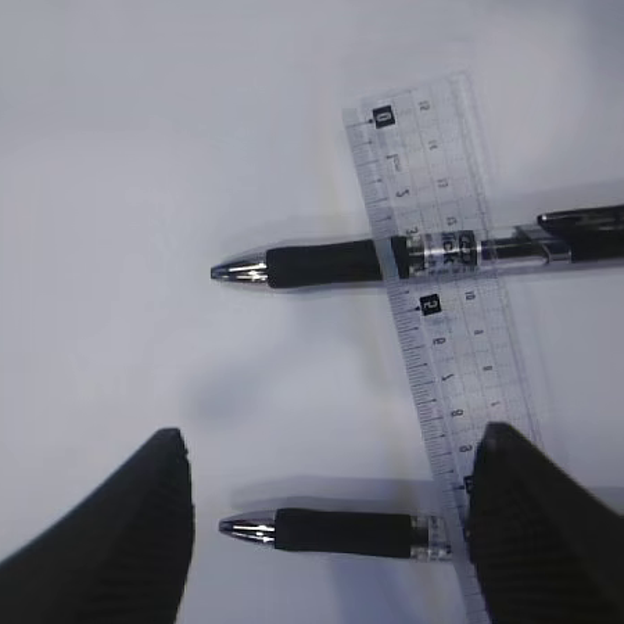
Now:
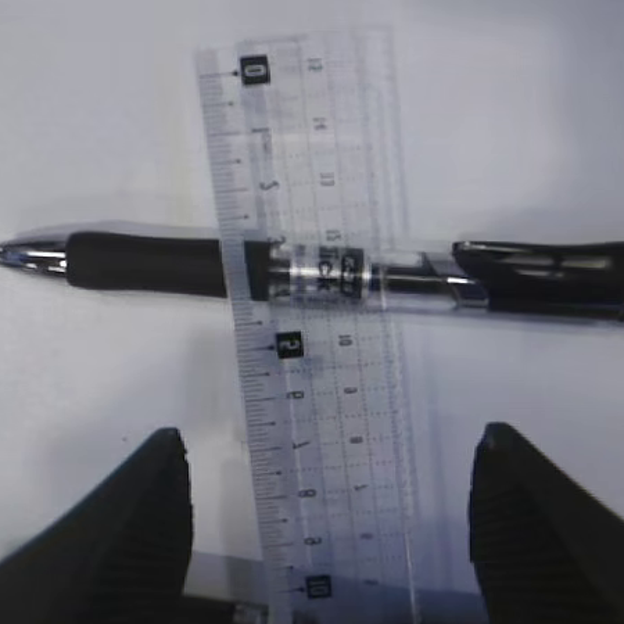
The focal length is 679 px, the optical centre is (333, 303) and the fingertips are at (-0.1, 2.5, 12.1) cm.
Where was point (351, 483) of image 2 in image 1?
[488, 401]
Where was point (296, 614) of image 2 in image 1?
[460, 508]
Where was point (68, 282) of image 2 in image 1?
[270, 285]
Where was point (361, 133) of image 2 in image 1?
[461, 147]
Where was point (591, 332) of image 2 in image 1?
out of view
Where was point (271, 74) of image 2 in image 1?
[395, 117]
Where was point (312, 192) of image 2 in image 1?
[433, 193]
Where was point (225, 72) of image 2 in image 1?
[363, 121]
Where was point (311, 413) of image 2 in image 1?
[452, 352]
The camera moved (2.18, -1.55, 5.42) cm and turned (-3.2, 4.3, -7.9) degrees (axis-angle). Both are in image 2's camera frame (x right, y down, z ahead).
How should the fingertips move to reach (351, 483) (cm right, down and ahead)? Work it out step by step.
Same point in image 1: (488, 401)
Lens distortion: small
Corrected for the turn = (488, 401) rotated by (3.2, -4.3, 7.9) degrees = (422, 378)
Parallax in y = 378 − 483 = -105 px
Pixels from centre = 378 − 303 = 75 px
Depth = (focal length × move down − pixels from centre × move ahead) / parallax = (679 × (-1.55) − 75 × 5.42) / (-105) = (-1052.45 − 406.5) / (-105) = -1458.95 / (-105) = 13.9 cm
Right of the camera = (x − centre x) × depth / focal length = (351 − 333) × 13.9 / 679 = 0.4 cm
Down from the camera = (y − centre y) × depth / focal length = (483 − 303) × 13.9 / 679 = 3.7 cm
Offset = (right, down, depth) − fingertips = (0.4, 3.7, 13.9) − (-0.1, 2.5, 12.1) = (0.5, 1.2, 1.8) cm
Would closing now pinch that exact spot? maybe
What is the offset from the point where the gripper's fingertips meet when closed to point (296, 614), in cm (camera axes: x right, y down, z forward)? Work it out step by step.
Same point in image 1: (460, 508)
Lens distortion: small
Corrected for the turn = (460, 508) rotated by (3.2, -4.3, 7.9) degrees = (381, 477)
Parallax in y = 477 − 614 = -137 px
Pixels from centre = 477 − 303 = 174 px
Depth = (focal length × move down − pixels from centre × move ahead) / parallax = (679 × (-1.55) − 174 × 5.42) / (-137) = (-1052.45 − 943.08) / (-137) = -1995.53 / (-137) = 14.6 cm
Right of the camera = (x − centre x) × depth / focal length = (296 − 333) × 14.6 / 679 = -0.8 cm
Down from the camera = (y − centre y) × depth / focal length = (614 − 303) × 14.6 / 679 = 6.7 cm
Offset = (right, down, depth) − fingertips = (-0.8, 6.7, 14.6) − (-0.1, 2.5, 12.1) = (-0.7, 4.2, 2.5) cm
Would closing now pinch that exact spot? no
